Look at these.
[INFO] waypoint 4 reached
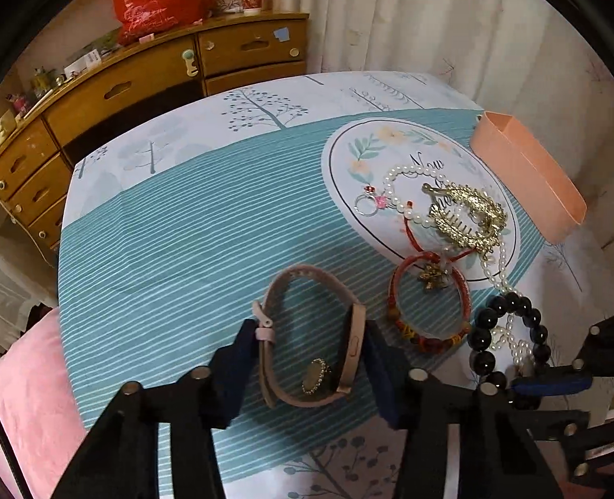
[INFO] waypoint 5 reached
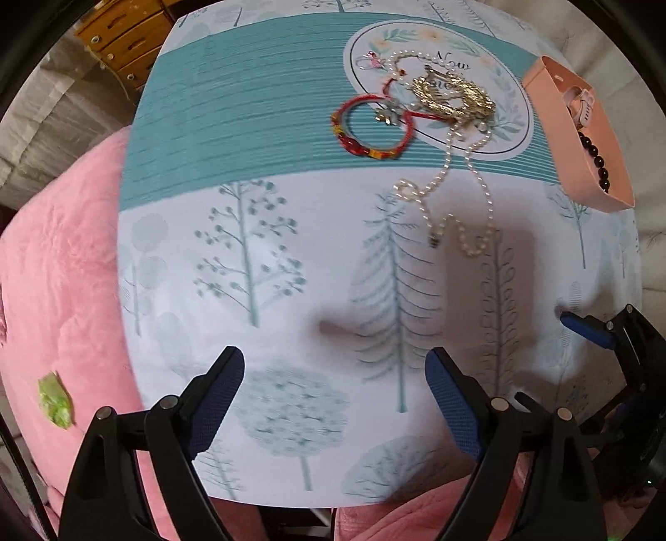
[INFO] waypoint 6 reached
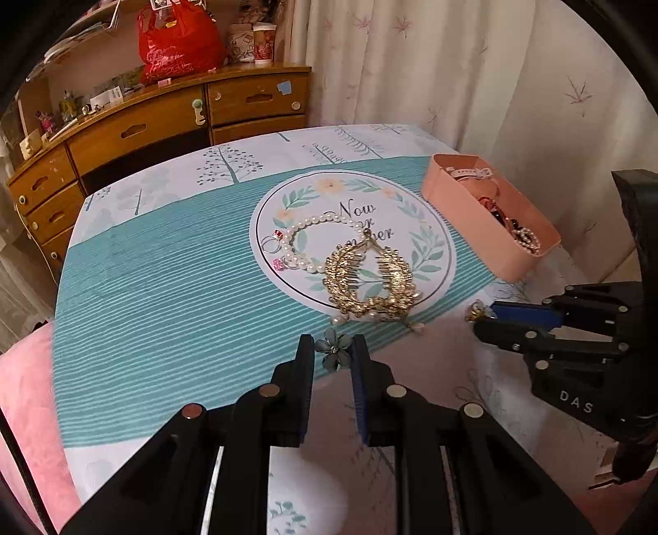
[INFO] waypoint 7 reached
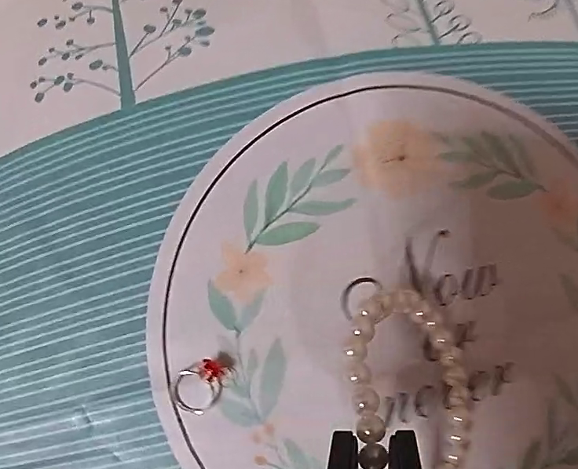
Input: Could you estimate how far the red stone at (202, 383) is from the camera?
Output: around 16.4 cm
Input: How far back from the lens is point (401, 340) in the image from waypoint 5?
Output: around 17.1 cm
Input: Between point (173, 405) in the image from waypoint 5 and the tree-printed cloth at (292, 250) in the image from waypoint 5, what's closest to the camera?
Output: point (173, 405) in the image from waypoint 5
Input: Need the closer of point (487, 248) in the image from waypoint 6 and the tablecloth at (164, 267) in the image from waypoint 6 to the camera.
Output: the tablecloth at (164, 267) in the image from waypoint 6
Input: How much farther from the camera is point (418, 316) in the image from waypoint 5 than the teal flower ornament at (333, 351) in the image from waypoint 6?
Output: 3.7 cm
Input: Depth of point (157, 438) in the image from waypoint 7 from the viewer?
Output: around 16.1 cm
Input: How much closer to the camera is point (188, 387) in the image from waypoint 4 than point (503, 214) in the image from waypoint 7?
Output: 10.9 cm
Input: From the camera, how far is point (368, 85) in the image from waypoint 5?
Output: around 17.0 cm
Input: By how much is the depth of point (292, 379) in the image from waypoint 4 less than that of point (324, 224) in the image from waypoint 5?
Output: 5.8 cm
